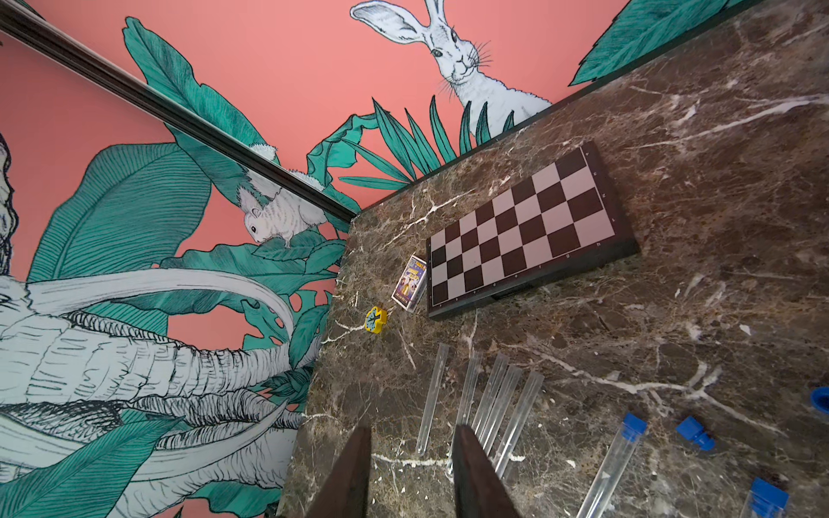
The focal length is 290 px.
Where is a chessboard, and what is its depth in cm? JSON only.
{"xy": [551, 229], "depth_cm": 35.8}
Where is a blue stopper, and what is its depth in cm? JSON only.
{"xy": [689, 428], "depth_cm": 23.1}
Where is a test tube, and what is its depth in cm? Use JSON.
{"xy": [626, 441], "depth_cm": 26.3}
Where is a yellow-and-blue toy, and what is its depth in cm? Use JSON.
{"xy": [375, 317], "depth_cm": 59.1}
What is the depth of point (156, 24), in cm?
49.5
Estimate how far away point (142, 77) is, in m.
0.60
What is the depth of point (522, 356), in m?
0.36
